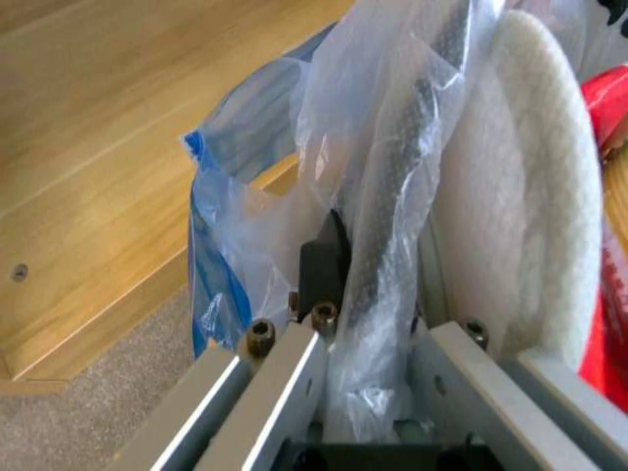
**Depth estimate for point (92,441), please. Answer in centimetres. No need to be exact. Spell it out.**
Thirty-five centimetres.

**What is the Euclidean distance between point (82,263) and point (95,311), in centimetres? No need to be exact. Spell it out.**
Four centimetres.

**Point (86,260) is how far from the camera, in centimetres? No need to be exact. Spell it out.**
Thirty-two centimetres.

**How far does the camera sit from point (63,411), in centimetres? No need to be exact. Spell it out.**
Thirty-five centimetres.

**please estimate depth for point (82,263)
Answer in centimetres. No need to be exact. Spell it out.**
Thirty-one centimetres.

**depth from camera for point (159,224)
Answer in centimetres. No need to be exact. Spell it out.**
Thirty-four centimetres.

